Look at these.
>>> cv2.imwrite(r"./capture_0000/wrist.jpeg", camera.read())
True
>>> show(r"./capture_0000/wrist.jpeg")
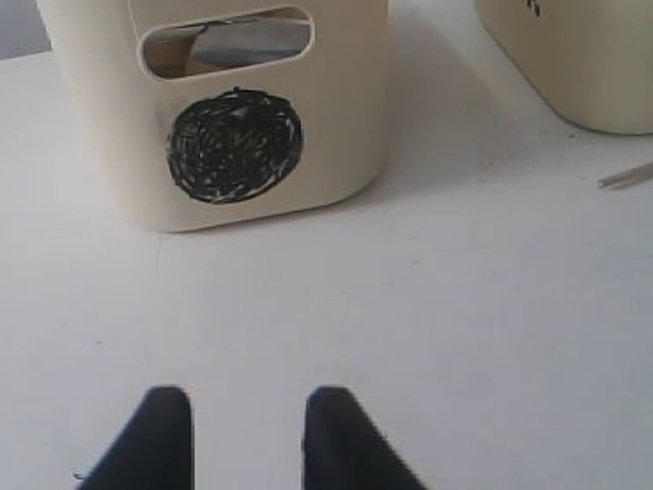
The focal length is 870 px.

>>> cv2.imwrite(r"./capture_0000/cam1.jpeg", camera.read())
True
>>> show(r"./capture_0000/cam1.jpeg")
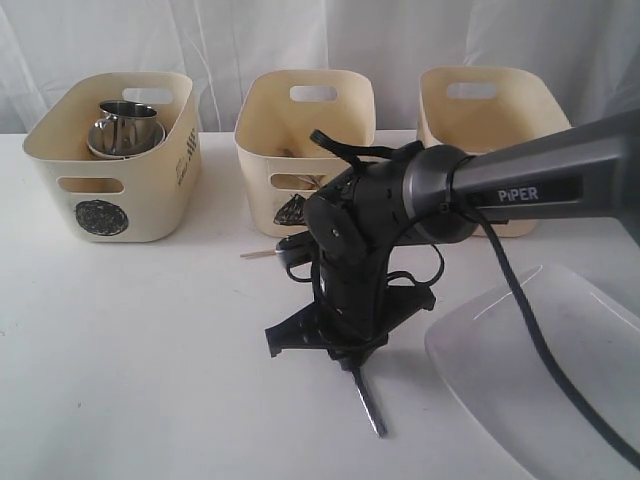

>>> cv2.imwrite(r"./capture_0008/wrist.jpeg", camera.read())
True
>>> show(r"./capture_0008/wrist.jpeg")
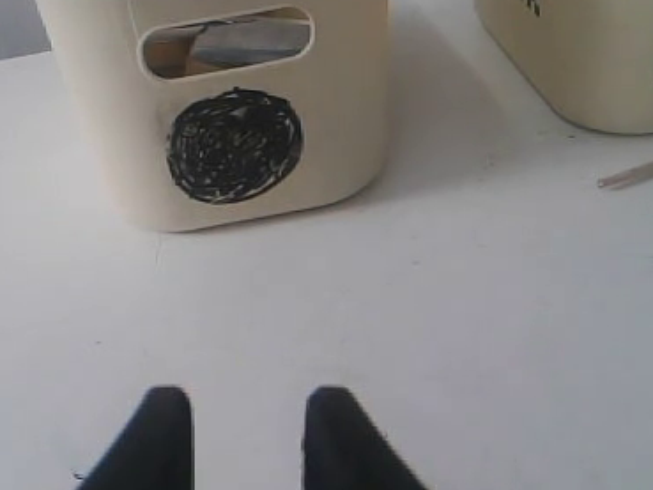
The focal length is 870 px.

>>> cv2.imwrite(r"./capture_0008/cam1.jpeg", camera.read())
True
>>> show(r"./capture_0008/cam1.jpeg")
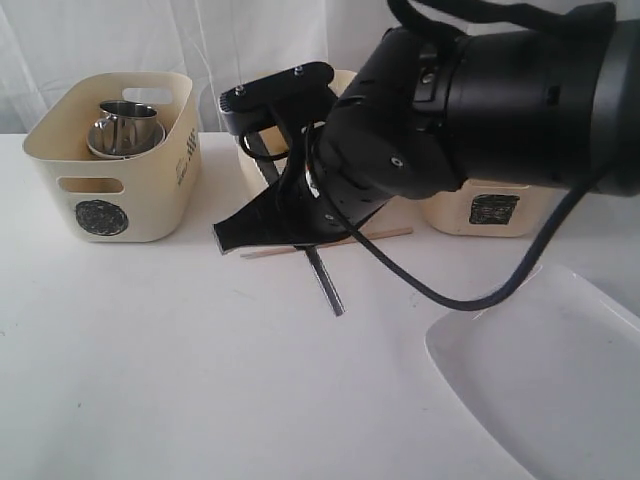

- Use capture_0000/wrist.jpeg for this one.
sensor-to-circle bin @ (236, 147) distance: 433 millimeters
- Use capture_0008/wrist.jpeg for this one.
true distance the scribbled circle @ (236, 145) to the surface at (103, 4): 99 millimeters
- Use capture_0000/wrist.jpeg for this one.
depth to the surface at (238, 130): 426 millimeters
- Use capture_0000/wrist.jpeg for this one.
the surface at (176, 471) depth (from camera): 98 millimeters
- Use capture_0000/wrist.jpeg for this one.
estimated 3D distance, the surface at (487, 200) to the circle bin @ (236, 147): 138 millimeters
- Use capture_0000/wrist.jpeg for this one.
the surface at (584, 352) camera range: 378 millimeters
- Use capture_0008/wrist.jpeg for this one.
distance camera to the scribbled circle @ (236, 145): 432 millimeters
